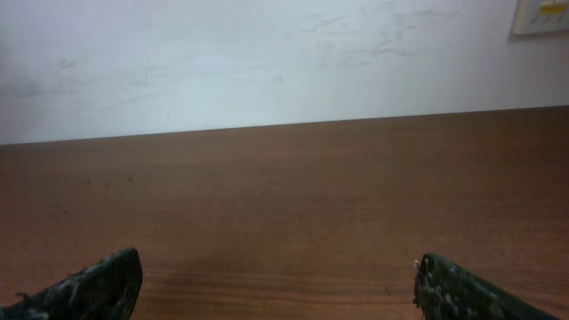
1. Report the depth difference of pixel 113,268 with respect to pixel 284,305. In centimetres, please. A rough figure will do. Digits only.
-18
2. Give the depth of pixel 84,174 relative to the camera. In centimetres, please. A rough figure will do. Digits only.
53
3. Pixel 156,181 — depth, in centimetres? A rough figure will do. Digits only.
48
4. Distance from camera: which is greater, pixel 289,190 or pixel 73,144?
pixel 73,144
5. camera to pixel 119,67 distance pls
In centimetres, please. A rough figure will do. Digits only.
60
